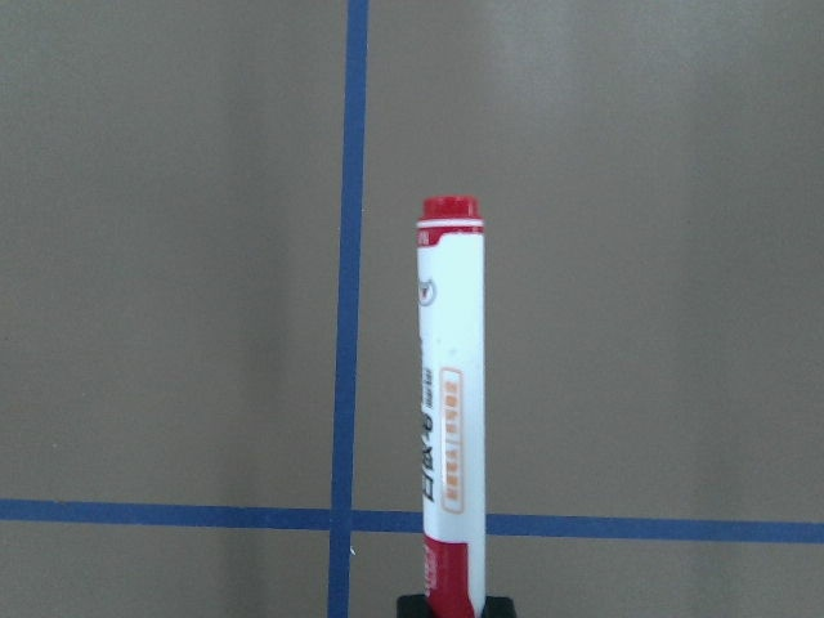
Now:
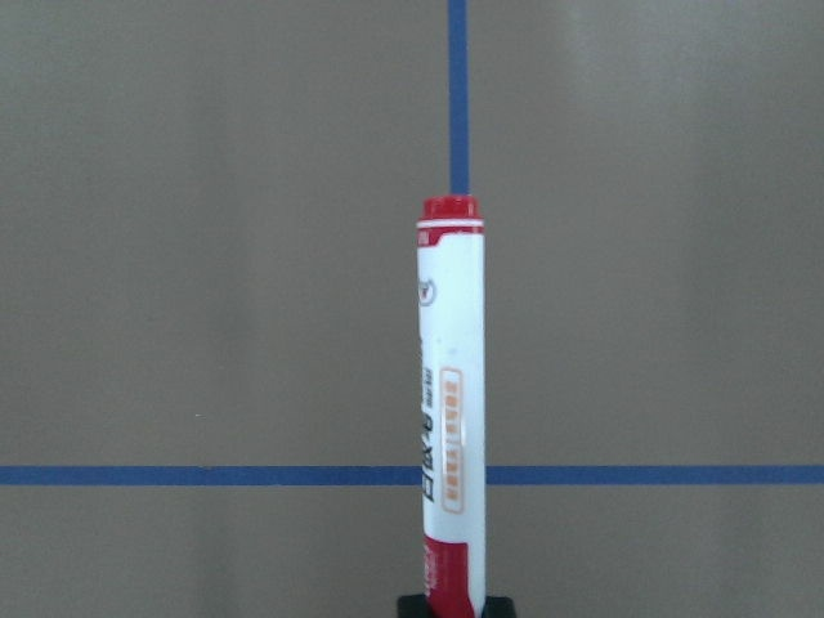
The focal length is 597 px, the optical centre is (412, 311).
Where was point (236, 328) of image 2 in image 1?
[103, 350]
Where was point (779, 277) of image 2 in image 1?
[699, 310]
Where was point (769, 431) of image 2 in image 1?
[680, 479]
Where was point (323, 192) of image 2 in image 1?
[202, 203]
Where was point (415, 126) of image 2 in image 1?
[304, 133]
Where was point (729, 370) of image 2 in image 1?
[639, 410]
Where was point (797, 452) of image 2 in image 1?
[711, 502]
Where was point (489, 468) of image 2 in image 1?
[374, 509]
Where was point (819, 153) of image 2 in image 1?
[750, 175]
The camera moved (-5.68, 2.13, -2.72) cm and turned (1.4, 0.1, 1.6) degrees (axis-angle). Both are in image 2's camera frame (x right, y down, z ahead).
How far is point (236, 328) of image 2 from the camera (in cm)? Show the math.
Match in image 1: (103, 350)
Lens distortion: small
Corrected for the turn = (103, 350) rotated by (-1.4, -0.1, -1.6) degrees = (102, 373)
Shift in x = 102 − 236 = -134 px
Pixels from centre = 102 − 412 = -310 px
Depth = (focal length × move right − pixels from centre × move ahead) ÷ shift = (597 × (-5.68) − (-310) × (-2.72)) ÷ (-134) = (-3390.96 − 843.2) ÷ (-134) = -4234.16 ÷ (-134) = 31.6 cm
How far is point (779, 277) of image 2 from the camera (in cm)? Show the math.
Match in image 1: (699, 310)
Lens distortion: small
Corrected for the turn = (699, 310) rotated by (-1.4, -0.1, -1.6) degrees = (698, 317)
Shift in x = 698 − 779 = -81 px
Pixels from centre = 698 − 412 = 286 px
Depth = (focal length × move right − pixels from centre × move ahead) ÷ shift = (597 × (-5.68) − 286 × (-2.72)) ÷ (-81) = (-3390.96 − (-777.92)) ÷ (-81) = -2613.04 ÷ (-81) = 32.3 cm
